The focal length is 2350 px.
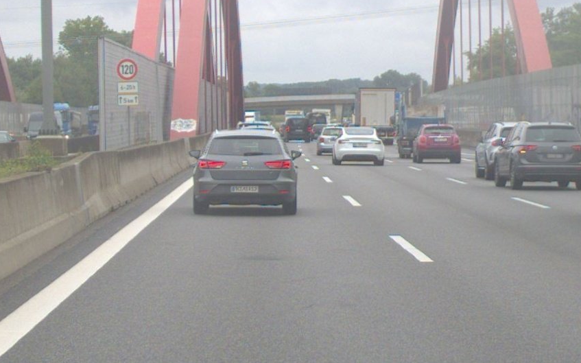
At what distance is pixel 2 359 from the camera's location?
1511 cm

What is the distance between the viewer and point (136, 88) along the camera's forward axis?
79119 millimetres

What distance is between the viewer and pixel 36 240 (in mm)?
24441

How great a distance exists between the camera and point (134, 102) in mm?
79211

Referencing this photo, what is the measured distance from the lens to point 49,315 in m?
18.6
